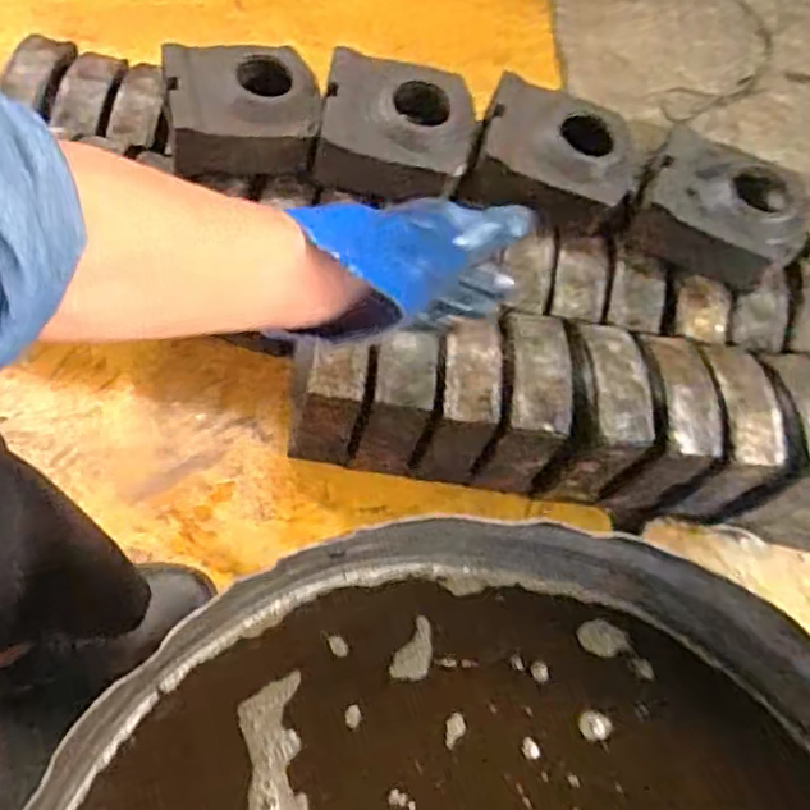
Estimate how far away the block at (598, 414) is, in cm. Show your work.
Opposite edges: (625, 331), (586, 503)
Real size ≈ 20.9 cm
Size in the image = √((625 - 586)² + (503 - 331)²) = 176 px
Focal length ≈ 760 px
Depth = focal length × real size / size in the image = 760 × 20.9 / 176 = 90.2 cm
